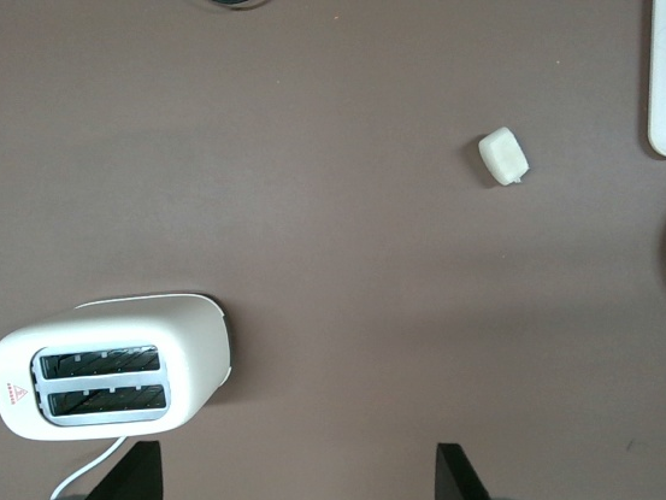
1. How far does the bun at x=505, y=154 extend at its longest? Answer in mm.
67mm
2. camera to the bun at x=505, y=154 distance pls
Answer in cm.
54.9cm
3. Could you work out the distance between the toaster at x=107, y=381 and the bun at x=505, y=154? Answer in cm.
51.9cm
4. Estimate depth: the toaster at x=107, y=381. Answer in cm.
50.3cm
